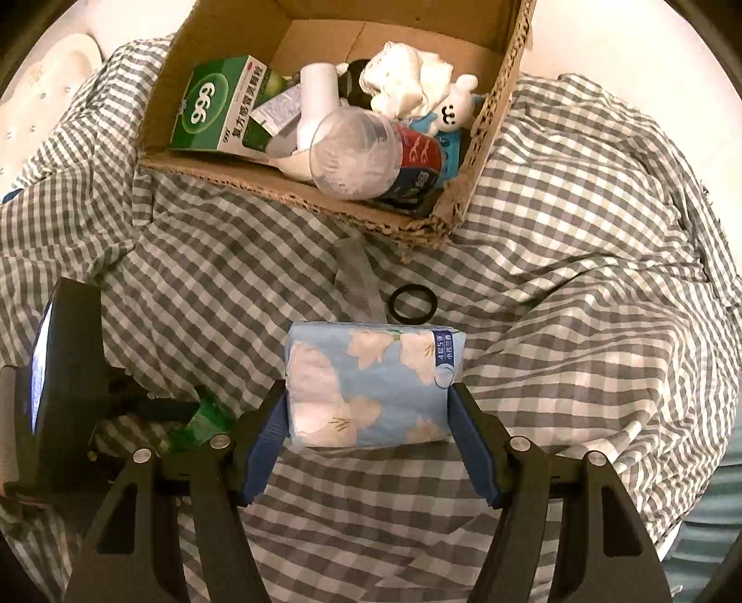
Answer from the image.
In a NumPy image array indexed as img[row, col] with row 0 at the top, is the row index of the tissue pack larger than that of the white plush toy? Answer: yes
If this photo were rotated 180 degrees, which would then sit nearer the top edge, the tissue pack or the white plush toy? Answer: the tissue pack
